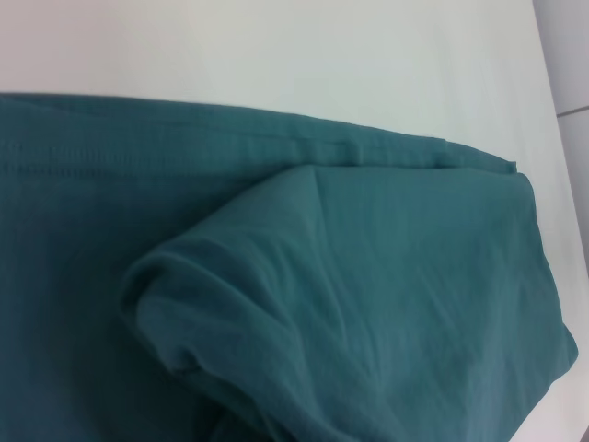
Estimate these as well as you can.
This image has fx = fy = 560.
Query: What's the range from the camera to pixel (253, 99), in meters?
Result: 0.263 m
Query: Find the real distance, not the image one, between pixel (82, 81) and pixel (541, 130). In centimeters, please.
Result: 65.6 cm
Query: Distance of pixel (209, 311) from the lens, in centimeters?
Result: 17.4 cm
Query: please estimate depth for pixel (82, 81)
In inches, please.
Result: 7.6 in
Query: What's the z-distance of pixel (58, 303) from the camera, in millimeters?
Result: 170 mm
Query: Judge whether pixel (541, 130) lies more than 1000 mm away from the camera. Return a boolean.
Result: false
